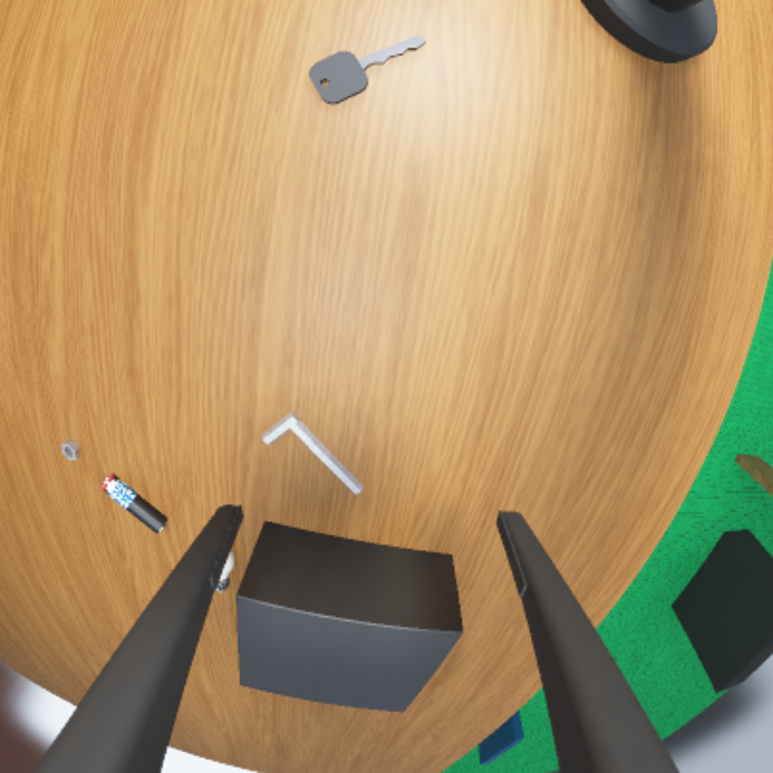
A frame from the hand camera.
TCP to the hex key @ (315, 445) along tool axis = 8.7 centimeters
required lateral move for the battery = left
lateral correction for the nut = left: 20.5 centimeters
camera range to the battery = 23.3 centimeters
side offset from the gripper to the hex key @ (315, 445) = left: 3.0 centimeters
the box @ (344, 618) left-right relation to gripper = left
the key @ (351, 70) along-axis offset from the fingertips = 9.5 centimeters
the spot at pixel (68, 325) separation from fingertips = 21.3 centimeters
